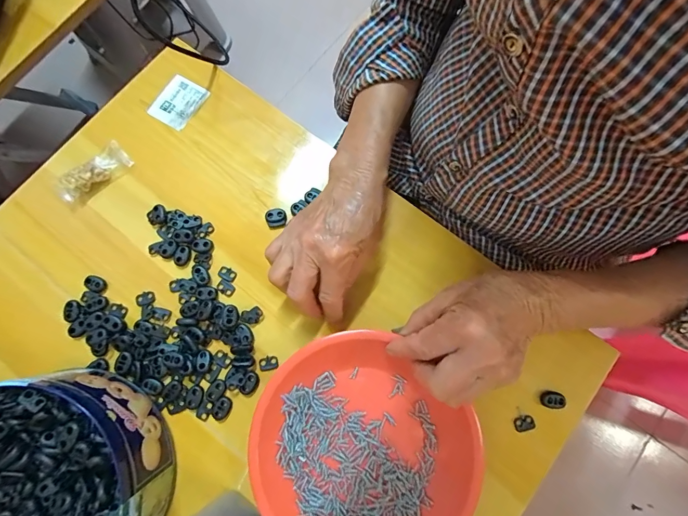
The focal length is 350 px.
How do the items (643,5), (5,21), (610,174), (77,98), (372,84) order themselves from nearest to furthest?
(643,5) < (610,174) < (372,84) < (5,21) < (77,98)

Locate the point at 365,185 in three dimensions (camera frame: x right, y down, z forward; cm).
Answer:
(1.9, -6.3, 30.9)

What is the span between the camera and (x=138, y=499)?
0.870 feet

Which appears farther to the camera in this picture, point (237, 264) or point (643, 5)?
point (237, 264)

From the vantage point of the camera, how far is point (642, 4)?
0.486ft

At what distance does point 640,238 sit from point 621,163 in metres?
0.108

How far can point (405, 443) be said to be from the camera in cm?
32.1

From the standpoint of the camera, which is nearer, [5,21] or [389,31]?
[389,31]

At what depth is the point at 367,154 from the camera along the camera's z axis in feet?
1.043

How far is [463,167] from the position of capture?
1.012 feet

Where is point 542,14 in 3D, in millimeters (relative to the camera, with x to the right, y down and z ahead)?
(92, -113, 164)

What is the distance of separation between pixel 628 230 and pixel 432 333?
0.604ft

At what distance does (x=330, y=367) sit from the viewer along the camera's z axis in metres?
0.332

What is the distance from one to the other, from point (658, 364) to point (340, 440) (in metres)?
0.583

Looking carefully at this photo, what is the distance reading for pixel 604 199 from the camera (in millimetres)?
246

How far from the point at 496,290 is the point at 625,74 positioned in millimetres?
159

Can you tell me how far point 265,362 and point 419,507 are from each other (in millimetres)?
185

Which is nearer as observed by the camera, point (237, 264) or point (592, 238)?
point (592, 238)

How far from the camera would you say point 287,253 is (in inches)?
12.18

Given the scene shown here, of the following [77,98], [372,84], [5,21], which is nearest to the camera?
[372,84]

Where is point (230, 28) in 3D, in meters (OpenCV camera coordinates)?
(-0.292, -0.588, 0.899)

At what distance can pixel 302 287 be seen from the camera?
300 millimetres

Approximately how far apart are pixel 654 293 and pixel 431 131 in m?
0.222
